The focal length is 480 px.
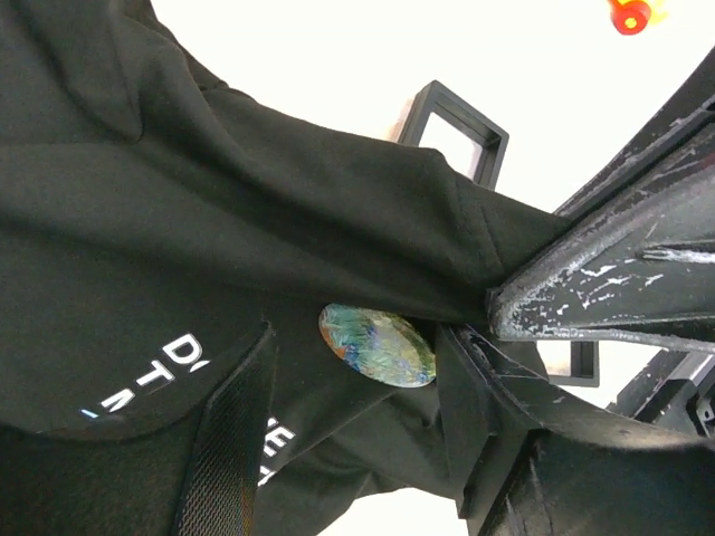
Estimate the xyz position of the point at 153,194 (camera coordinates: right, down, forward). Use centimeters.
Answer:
(-7.7, -2.8, 18.2)

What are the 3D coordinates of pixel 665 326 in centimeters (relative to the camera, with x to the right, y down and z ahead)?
(7.4, 1.4, 11.5)

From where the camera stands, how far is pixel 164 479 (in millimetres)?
58

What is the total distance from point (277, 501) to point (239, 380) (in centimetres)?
17.3

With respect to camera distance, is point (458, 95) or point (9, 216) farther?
point (458, 95)

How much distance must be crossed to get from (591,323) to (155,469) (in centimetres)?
10.0

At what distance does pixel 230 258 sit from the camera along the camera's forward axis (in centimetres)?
17.1

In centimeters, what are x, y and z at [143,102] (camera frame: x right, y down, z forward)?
(-8.4, -6.6, 19.0)

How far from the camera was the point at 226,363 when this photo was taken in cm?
10.7

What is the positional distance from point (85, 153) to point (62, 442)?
0.174m

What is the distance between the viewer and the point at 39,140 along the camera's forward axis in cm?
18.8

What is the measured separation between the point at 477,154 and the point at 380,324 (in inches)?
8.79

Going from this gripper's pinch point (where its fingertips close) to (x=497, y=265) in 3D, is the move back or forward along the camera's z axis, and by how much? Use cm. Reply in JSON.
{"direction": "back", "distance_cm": 2.9}

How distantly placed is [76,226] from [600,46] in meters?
0.446

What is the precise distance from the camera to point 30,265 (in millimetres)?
187

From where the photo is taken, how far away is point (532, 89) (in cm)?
38.0

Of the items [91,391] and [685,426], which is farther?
[685,426]

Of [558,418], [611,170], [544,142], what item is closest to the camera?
[558,418]

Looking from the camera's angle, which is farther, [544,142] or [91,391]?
[544,142]

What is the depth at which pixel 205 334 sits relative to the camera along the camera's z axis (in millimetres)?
200

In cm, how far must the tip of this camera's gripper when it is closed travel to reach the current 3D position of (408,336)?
1.6

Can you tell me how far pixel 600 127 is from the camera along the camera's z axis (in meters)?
0.410

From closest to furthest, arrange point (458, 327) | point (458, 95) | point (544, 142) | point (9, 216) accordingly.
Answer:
point (458, 327), point (9, 216), point (458, 95), point (544, 142)

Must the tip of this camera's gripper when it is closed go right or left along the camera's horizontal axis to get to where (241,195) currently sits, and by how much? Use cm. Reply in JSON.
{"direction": "left", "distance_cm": 4.3}

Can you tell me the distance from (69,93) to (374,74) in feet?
0.610

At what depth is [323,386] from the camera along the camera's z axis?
199 millimetres

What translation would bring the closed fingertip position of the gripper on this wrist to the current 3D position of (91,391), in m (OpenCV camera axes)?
(-0.107, 0.030, 0.042)
